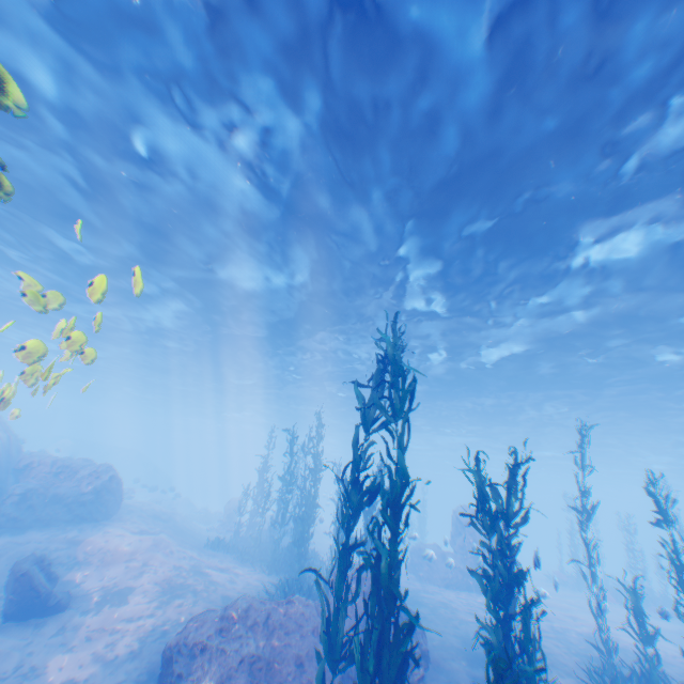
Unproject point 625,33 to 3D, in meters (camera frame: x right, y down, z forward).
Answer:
(5.68, -6.18, 6.85)

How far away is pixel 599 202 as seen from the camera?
10320 mm

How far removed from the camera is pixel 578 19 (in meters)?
6.77

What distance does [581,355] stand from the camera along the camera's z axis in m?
19.0

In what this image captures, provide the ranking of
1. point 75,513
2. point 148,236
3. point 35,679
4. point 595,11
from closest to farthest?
point 595,11 → point 35,679 → point 148,236 → point 75,513

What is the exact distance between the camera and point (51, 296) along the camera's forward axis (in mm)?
7090

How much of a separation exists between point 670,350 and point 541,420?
1530 cm

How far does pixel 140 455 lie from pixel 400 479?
55541mm

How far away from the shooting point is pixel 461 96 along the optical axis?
8.28 meters

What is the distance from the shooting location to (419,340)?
2012 cm

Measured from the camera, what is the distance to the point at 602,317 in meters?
15.6

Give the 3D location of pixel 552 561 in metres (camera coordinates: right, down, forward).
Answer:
(32.58, 34.08, 53.06)

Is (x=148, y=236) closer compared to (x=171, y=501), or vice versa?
(x=148, y=236)

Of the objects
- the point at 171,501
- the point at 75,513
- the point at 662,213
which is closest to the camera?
the point at 662,213

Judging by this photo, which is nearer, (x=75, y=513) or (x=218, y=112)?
(x=218, y=112)

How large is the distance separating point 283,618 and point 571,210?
14484 millimetres

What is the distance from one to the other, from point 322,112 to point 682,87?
8.16 meters

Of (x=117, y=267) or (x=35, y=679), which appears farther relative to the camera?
(x=117, y=267)

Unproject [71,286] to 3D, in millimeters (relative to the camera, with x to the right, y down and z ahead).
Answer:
(-16116, -3274, 20344)

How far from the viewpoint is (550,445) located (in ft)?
127

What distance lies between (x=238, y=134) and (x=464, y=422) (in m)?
33.0

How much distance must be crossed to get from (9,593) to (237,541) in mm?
12382

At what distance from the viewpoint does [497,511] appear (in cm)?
695
